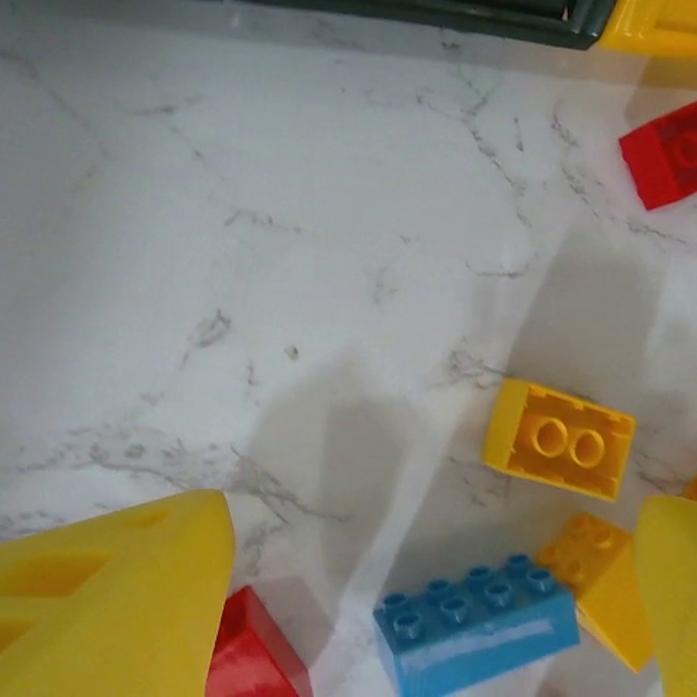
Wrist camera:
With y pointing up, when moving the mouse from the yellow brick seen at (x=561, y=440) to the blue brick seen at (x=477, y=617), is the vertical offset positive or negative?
negative
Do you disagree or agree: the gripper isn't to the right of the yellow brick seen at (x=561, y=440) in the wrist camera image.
agree
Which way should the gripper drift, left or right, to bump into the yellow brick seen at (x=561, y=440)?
right
